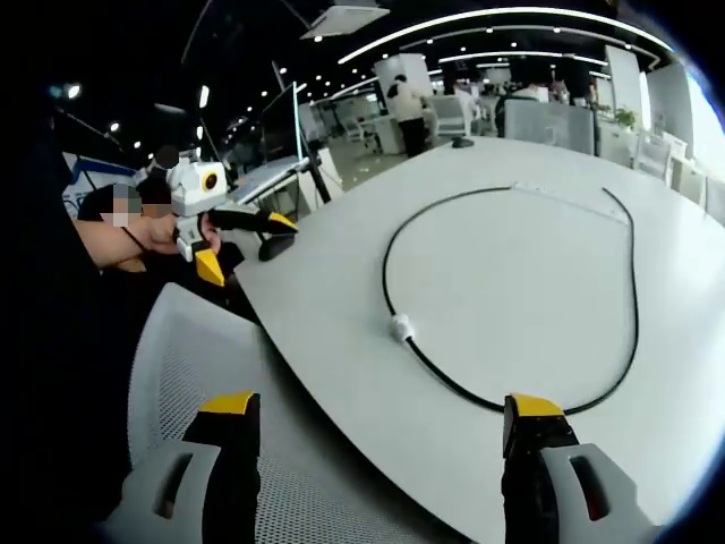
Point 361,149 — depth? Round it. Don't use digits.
four hundred forty-six centimetres
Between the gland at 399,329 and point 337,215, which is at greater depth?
point 337,215
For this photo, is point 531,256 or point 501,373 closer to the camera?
point 501,373
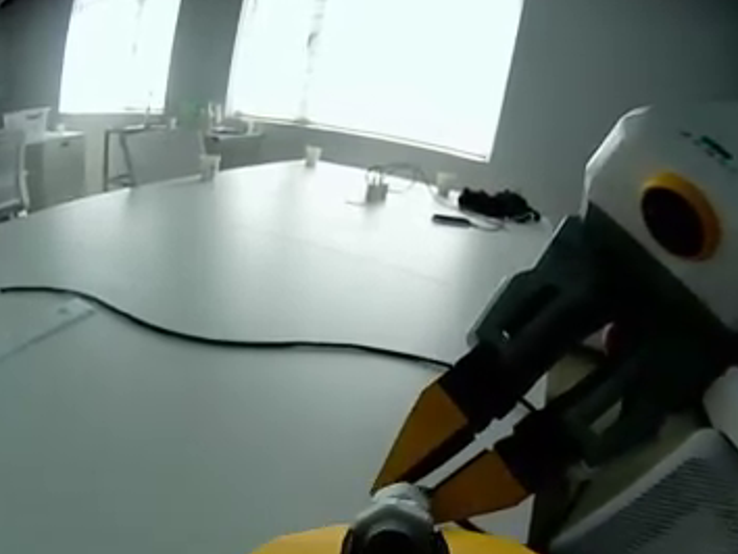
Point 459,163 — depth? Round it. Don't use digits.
two hundred forty-one centimetres
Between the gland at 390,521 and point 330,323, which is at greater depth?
point 330,323
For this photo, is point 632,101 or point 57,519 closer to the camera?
point 57,519
